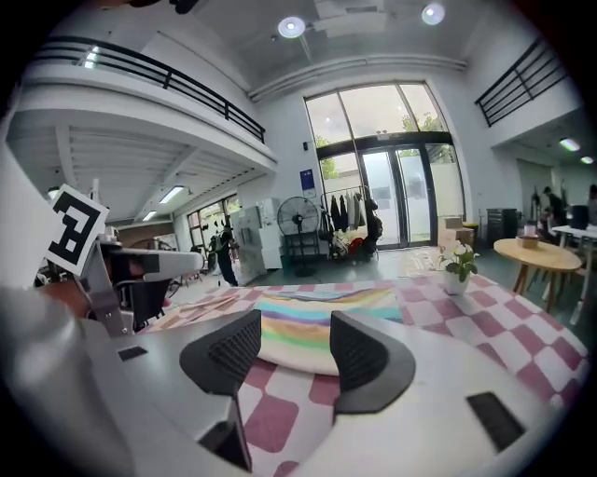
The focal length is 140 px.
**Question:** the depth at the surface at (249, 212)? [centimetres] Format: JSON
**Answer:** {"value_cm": 326.0}

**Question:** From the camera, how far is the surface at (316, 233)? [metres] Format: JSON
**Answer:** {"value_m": 3.100}

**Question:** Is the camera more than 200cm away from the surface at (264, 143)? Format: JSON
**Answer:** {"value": true}

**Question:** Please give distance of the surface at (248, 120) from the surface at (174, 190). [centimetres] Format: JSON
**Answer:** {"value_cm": 232.9}

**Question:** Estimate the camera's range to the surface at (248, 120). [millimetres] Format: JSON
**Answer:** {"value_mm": 2600}

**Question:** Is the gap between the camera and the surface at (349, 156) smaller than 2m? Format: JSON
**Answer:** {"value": false}

